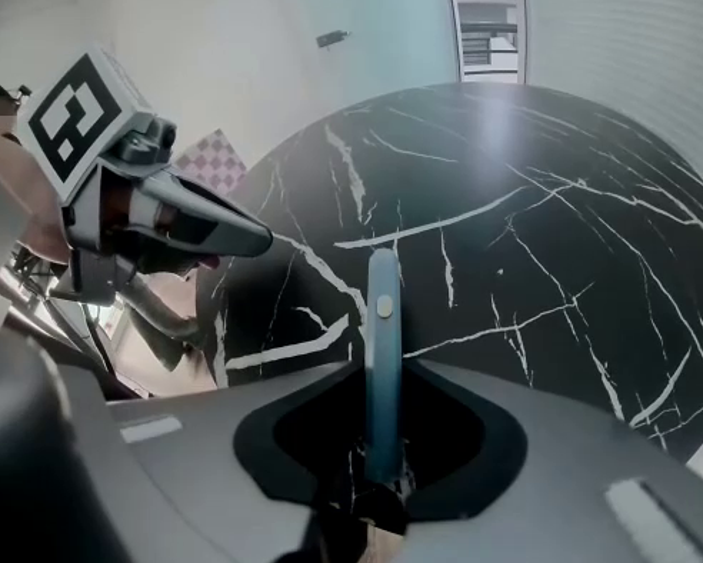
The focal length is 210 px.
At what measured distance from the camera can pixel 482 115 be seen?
24.4 cm

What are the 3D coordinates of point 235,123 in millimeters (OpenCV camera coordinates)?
(-1032, -1266, 1447)

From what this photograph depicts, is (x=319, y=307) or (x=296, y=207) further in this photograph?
(x=296, y=207)

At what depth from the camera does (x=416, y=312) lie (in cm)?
12.5

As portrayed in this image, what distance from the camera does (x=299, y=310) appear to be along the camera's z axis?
6.21 inches

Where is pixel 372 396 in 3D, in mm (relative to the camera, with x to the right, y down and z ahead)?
(8, 52, 92)

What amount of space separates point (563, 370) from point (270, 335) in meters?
0.182

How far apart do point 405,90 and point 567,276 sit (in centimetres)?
65.5

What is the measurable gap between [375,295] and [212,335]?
0.519 ft

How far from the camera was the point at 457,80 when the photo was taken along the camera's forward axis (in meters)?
1.021

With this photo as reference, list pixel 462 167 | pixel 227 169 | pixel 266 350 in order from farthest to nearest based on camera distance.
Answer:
pixel 227 169 → pixel 462 167 → pixel 266 350

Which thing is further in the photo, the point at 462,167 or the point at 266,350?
the point at 462,167

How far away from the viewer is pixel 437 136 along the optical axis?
0.777 ft

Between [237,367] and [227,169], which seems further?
[227,169]

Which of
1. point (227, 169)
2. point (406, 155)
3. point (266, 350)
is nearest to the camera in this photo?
point (266, 350)

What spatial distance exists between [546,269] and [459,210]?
8.2 cm

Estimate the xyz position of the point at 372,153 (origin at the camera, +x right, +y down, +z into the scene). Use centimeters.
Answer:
(2.4, -17.4, 26.1)

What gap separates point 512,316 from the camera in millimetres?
101

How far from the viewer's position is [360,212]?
19.5 cm

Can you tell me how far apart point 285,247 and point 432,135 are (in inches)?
9.79

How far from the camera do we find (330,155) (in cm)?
30.3

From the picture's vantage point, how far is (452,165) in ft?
0.629
